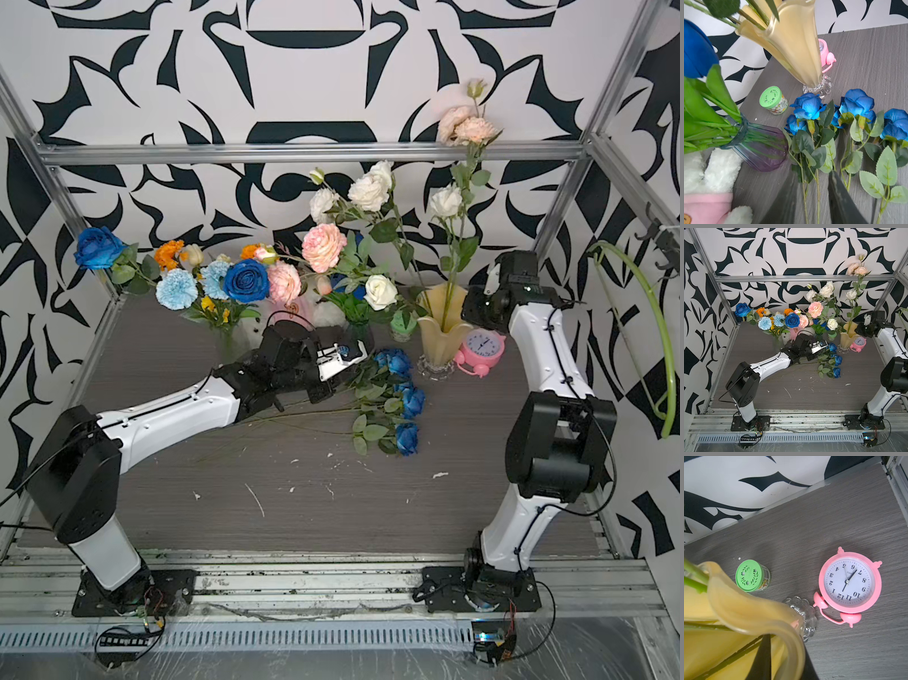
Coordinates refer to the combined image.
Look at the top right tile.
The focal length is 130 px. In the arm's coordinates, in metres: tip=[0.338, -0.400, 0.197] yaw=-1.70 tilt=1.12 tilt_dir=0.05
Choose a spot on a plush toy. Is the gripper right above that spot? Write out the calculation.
Plush toy: at (686, 174)
Spot straight below the gripper: (844, 192)
Offset right in the image ≈ -0.310 m
Offset up in the image ≈ 0.032 m
Image right, in the arm's axes = (cos(yaw), sin(yaw)) = (cos(-1.70), sin(-1.70)) = (-0.129, -0.992)
Image up, in the arm's axes = (-sin(yaw), cos(yaw)) = (0.992, -0.129)
Move = offset right × image right + offset up × image up = -0.310 × (-0.129, -0.992) + 0.032 × (0.992, -0.129) = (0.072, 0.303) m
Target = tip + move = (0.338, -0.400) + (0.072, 0.303) = (0.410, -0.097) m
Length of the move = √(0.072² + 0.303²) = 0.311 m
Lined up (within 0.02 m)? 0.311 ≥ 0.02, so no
